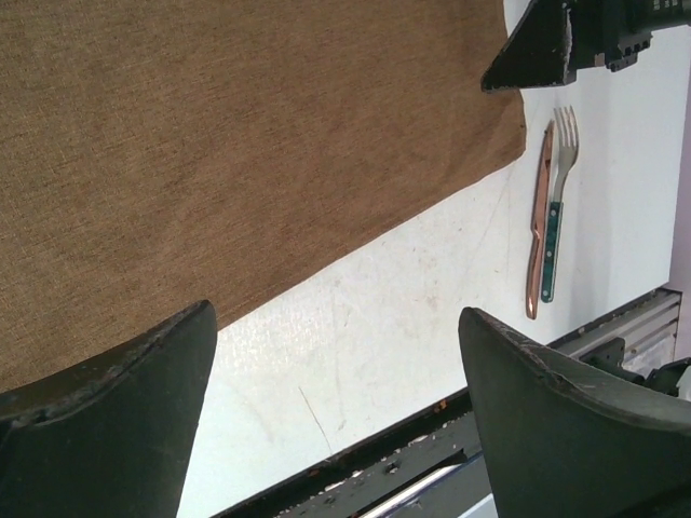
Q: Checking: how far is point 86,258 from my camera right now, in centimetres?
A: approximately 25.6 centimetres
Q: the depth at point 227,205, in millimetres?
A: approximately 300 millimetres
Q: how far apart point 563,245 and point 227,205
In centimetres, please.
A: approximately 41.6 centimetres
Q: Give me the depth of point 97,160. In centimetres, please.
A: approximately 25.3 centimetres
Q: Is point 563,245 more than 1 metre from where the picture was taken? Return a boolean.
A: false
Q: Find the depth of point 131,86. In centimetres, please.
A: approximately 25.6 centimetres
